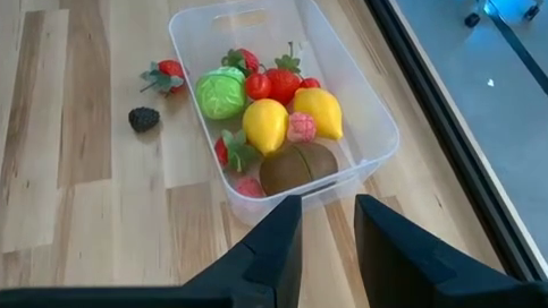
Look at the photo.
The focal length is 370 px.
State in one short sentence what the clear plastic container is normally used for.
It is normally used for storing and carrying things.

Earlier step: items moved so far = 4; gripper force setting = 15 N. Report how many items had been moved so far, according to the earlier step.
4 items

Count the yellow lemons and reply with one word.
Two

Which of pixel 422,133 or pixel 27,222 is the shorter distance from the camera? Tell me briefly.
It's pixel 27,222.

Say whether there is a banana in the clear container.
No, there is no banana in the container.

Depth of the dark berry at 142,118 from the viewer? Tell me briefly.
Estimated at 34.3 cm.

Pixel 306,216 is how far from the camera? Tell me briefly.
32.2 cm or so.

